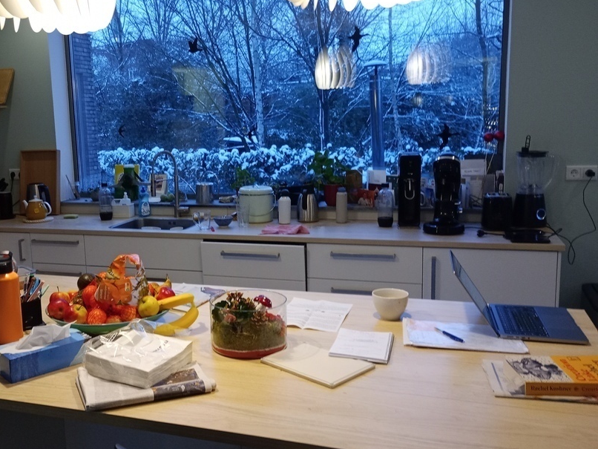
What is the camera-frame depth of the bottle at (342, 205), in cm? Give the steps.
Edges: (341, 187), (341, 223)
Actual size parallel to the image plane ≈ 21.9 cm
Size in pixels = 223 − 187 = 36 px
Focal length ≈ 610 px
Distance = focal length × actual size / size in pixels = 610 × 21.9 / 36 = 371.1 cm
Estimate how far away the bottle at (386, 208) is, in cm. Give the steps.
Edges: (384, 183), (384, 227)
Actual size parallel to the image plane ≈ 25.5 cm
Size in pixels = 227 − 183 = 44 px
Distance = focal length × actual size / size in pixels = 610 × 25.5 / 44 = 353.5 cm
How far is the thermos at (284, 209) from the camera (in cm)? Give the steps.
Edges: (284, 189), (284, 224)
Actual size parallel to the image plane ≈ 21.8 cm
Size in pixels = 224 − 189 = 35 px
Distance = focal length × actual size / size in pixels = 610 × 21.8 / 35 = 379.9 cm
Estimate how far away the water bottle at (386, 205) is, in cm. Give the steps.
Edges: (385, 183), (385, 227)
Actual size parallel to the image plane ≈ 25.5 cm
Size in pixels = 227 − 183 = 44 px
Distance = focal length × actual size / size in pixels = 610 × 25.5 / 44 = 353.5 cm
